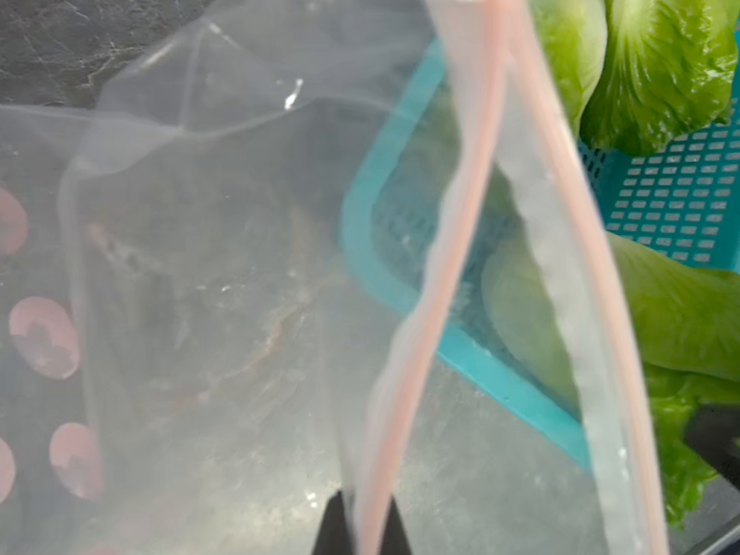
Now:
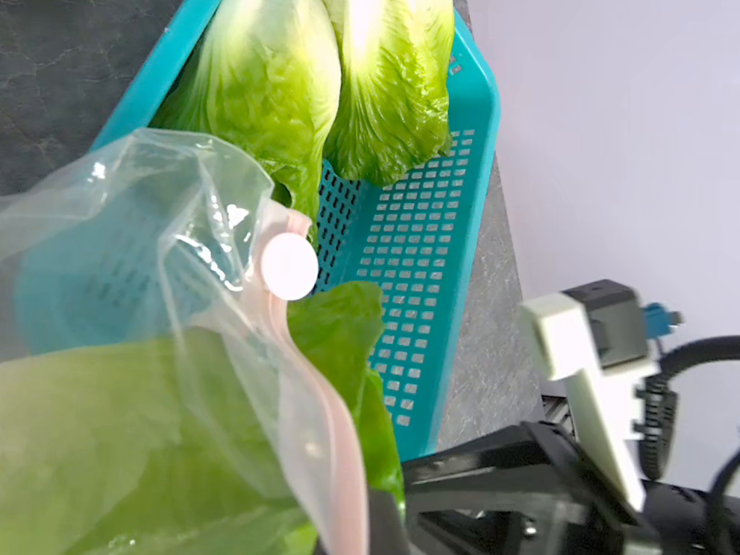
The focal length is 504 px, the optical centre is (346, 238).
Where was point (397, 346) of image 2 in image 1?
hidden
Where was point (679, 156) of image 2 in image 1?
out of view
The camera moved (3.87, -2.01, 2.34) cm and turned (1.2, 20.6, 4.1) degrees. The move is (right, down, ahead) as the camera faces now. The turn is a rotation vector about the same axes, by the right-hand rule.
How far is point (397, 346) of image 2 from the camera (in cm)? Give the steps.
Match in image 1: hidden, so can't triangulate
Estimated depth ≈ 37.9 cm
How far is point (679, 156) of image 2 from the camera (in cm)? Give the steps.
Match in image 1: out of view, so can't triangulate
Estimated depth ≈ 58.8 cm
